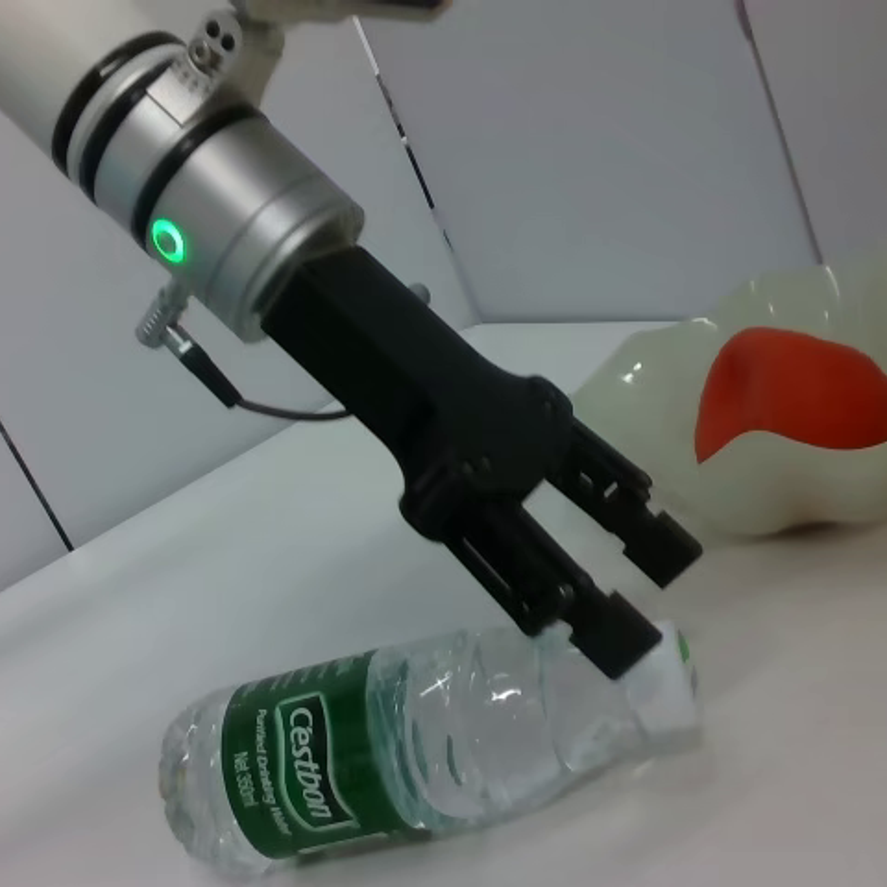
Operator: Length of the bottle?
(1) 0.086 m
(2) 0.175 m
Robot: (2)
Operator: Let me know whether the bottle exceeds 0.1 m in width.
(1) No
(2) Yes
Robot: (1)
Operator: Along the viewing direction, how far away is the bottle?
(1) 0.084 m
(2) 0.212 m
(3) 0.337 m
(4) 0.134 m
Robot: (3)
